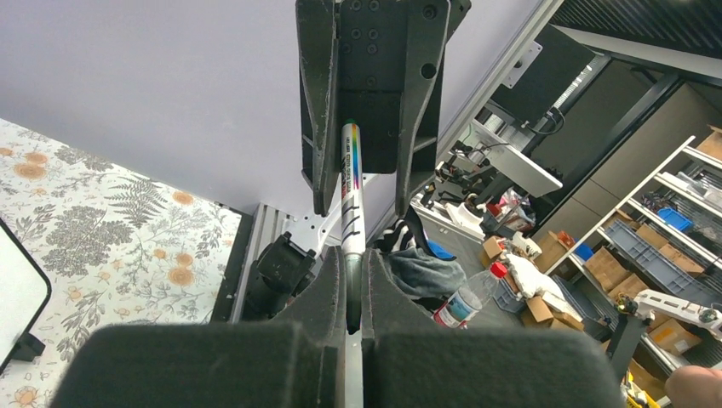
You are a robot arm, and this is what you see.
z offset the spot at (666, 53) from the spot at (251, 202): 3044 mm
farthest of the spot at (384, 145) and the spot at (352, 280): The spot at (384, 145)
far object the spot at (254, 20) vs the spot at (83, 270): The spot at (254, 20)
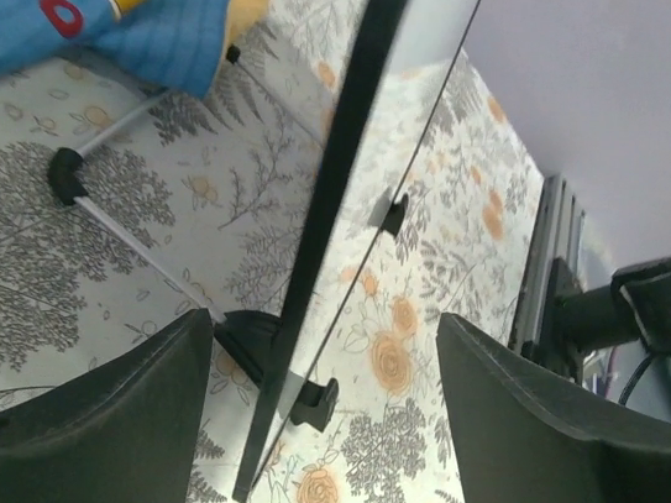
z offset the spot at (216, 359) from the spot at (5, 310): 58 mm
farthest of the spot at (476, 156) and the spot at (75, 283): The spot at (476, 156)
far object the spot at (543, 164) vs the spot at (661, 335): The spot at (543, 164)
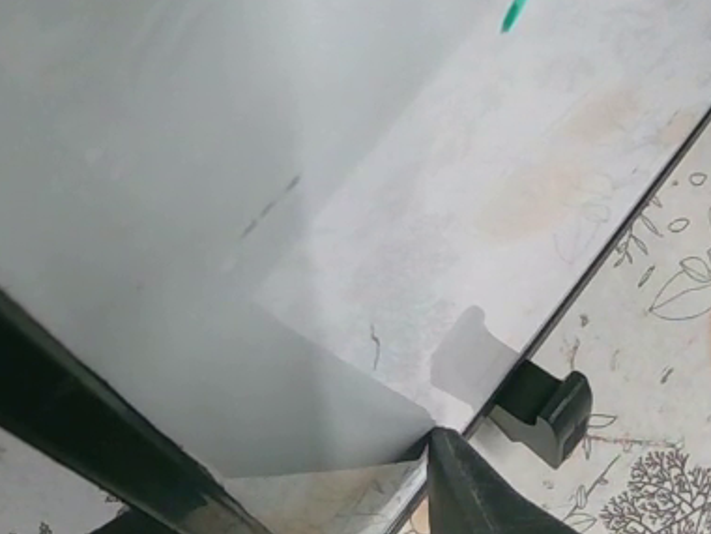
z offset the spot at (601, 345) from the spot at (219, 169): 160 mm
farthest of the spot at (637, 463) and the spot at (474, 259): The spot at (637, 463)
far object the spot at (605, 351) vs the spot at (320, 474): The spot at (605, 351)
